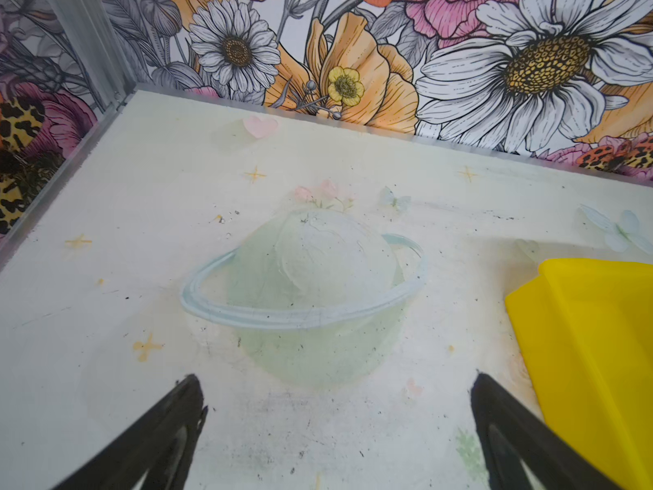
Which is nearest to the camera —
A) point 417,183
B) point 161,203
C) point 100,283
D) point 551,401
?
point 551,401

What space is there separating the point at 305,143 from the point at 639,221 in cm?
56.1

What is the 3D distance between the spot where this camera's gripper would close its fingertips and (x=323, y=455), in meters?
0.18

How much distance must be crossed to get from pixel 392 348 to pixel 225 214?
241 millimetres

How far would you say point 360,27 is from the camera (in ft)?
1.21

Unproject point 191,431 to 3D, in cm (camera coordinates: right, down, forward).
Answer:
(-4.2, 5.5, 9.1)

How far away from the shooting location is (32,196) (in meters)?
0.37

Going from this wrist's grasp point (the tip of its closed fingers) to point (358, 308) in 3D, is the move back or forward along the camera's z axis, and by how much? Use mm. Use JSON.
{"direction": "forward", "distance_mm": 207}

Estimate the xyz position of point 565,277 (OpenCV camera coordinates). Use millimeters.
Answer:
(256, 32, 281)

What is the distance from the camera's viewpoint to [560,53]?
0.36 meters

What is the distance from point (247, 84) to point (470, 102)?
0.37 meters

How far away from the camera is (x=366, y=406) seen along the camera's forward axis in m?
0.26

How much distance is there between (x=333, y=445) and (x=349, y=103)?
44.3cm

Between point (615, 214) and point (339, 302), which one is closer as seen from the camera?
point (339, 302)

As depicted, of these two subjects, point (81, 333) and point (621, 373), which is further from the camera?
point (621, 373)

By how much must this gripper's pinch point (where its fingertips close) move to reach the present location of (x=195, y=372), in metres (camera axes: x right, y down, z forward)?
(-0.121, 0.059, 0.162)

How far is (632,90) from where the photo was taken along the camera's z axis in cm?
38.4

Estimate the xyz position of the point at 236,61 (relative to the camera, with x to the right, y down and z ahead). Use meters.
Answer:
(-0.137, -0.267, 0.425)

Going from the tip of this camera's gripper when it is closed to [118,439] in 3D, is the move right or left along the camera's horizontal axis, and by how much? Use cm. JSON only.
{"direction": "left", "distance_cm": 5.4}

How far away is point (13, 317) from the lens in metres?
0.26

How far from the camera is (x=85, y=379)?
246 mm

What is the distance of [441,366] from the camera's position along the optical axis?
0.28 metres

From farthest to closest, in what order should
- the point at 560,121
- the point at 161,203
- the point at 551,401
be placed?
the point at 560,121 > the point at 161,203 > the point at 551,401

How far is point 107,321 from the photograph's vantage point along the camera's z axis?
270 millimetres

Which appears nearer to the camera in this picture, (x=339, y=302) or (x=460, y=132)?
(x=339, y=302)

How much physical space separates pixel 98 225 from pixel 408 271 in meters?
0.35

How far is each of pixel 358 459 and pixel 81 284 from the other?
0.30 metres
